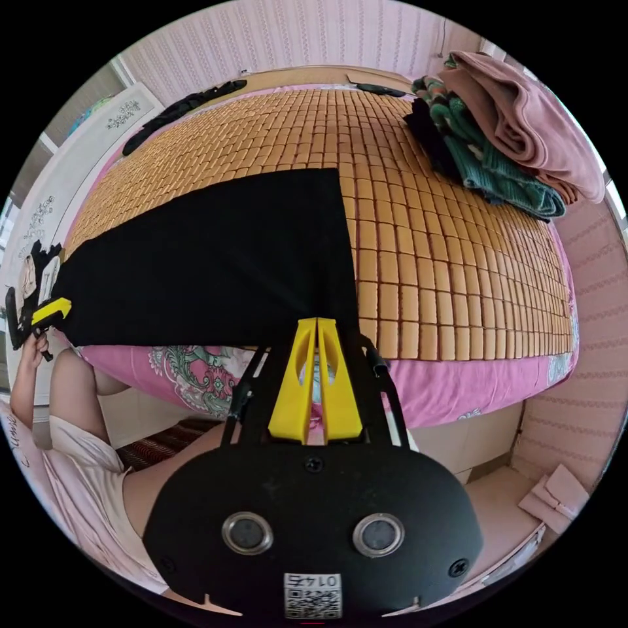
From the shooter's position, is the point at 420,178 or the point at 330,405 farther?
the point at 420,178

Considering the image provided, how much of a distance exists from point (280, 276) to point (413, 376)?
16.0 cm

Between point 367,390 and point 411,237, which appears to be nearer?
point 367,390

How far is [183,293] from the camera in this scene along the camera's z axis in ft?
0.57

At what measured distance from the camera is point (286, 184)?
0.619ft

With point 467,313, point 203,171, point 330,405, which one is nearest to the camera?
point 330,405

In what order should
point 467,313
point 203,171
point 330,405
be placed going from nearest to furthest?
point 330,405 < point 467,313 < point 203,171

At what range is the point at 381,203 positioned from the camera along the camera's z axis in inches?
7.20

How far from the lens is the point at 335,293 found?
0.17 meters

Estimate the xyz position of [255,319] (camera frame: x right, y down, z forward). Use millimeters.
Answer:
(-56, 0, 166)

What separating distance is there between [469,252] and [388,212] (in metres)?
0.11

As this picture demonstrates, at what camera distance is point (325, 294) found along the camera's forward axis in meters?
0.17

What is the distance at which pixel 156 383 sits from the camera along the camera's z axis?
17.5cm

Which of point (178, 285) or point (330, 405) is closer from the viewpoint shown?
point (330, 405)

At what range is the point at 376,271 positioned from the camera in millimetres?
171

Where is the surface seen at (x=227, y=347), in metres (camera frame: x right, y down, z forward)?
(-0.088, 0.028, 0.170)

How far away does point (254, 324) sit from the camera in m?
0.17

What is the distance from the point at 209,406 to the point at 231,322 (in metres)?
0.10

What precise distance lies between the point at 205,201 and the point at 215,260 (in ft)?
0.35

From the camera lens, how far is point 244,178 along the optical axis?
19.7 centimetres

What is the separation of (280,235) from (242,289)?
6.8 centimetres

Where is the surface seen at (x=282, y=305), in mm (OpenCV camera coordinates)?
(-31, -14, 165)
